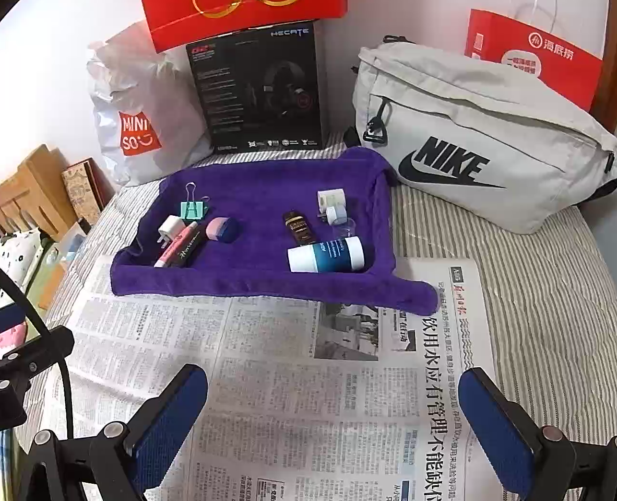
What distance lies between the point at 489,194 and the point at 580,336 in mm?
215

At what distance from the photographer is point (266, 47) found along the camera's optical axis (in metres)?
0.37

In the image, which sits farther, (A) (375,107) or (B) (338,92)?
(B) (338,92)

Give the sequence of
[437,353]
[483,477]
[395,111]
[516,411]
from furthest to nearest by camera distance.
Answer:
[395,111]
[437,353]
[483,477]
[516,411]

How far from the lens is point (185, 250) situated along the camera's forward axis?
0.36m

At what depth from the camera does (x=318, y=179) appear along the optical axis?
421mm

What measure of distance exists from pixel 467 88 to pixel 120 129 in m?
0.55

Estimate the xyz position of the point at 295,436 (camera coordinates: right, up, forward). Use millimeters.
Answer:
(-14, -153, 210)

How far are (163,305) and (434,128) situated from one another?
39.9cm

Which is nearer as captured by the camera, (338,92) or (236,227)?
(236,227)

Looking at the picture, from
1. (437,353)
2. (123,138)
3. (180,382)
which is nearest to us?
(180,382)

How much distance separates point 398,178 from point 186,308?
0.33m

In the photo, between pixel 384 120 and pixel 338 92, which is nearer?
pixel 384 120

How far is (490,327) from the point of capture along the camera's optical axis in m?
0.26

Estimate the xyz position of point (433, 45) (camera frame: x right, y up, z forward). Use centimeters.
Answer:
(20.3, 36.7, 39.0)

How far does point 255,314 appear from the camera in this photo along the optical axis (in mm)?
304

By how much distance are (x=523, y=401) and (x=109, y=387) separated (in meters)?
0.44

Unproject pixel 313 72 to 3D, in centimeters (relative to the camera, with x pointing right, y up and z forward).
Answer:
(0.1, 27.5, 39.5)

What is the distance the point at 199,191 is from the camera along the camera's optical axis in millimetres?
450

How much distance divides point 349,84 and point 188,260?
40.0 cm

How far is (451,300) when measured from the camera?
27.8cm

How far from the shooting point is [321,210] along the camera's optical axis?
0.38 meters

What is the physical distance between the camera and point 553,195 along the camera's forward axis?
267 mm
